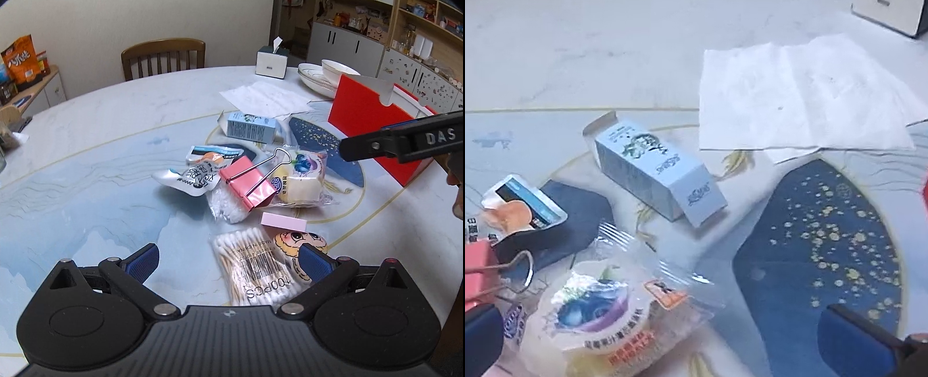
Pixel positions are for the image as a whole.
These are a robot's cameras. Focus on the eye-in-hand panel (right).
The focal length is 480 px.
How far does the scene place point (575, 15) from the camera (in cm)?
52.8

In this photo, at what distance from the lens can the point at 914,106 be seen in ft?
1.286

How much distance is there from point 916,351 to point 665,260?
0.689 ft

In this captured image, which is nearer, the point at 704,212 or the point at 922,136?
the point at 704,212

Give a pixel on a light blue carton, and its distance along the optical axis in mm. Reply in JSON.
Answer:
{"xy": [660, 172], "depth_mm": 292}

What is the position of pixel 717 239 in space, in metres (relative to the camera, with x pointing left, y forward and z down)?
(-0.013, 0.297, 0.031)

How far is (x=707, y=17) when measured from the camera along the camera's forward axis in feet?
1.671

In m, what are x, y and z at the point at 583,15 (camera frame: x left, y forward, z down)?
(0.127, 0.527, -0.198)

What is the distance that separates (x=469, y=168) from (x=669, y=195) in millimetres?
171

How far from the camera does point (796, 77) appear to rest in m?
0.412

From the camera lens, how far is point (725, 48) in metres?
0.458

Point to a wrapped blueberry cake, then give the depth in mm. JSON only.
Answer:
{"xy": [608, 324], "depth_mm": 210}

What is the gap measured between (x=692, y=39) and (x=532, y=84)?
0.535 ft

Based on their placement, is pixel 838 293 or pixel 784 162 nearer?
pixel 838 293

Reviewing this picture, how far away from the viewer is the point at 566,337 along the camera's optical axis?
0.204 m

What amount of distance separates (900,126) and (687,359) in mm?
253

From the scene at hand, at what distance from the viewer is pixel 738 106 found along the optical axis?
38.8 centimetres

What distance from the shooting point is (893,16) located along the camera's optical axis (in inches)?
18.97

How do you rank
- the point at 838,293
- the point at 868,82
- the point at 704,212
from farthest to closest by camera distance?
the point at 868,82 → the point at 704,212 → the point at 838,293
